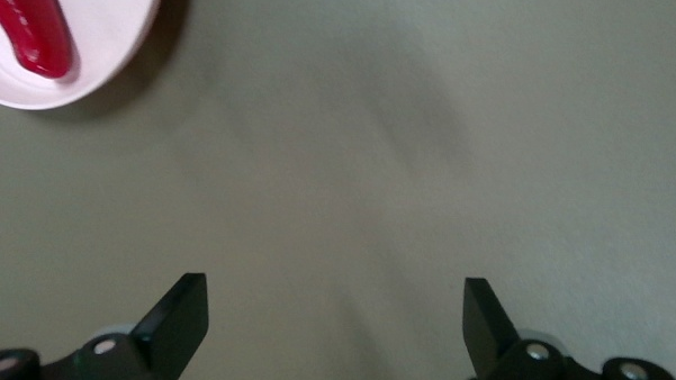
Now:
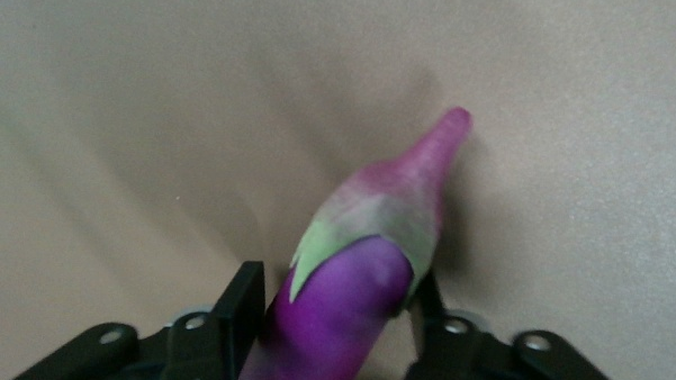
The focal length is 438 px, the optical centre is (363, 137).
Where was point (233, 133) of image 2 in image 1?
out of view
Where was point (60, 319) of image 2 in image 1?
out of view
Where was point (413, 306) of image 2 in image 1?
on the gripper
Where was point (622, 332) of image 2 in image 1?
out of view
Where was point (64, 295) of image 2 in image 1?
out of view
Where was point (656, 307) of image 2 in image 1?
out of view
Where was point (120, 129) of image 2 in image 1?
out of view
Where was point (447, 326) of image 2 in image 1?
on the gripper
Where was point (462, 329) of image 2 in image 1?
on the gripper
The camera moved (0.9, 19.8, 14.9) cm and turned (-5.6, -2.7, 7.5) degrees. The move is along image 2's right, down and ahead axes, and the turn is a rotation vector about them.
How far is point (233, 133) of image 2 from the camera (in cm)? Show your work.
Same point in image 1: out of view, so can't triangulate
Depth ≈ 15.8 cm
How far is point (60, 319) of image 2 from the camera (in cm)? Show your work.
Same point in image 1: out of view, so can't triangulate
Depth ≈ 19.6 cm
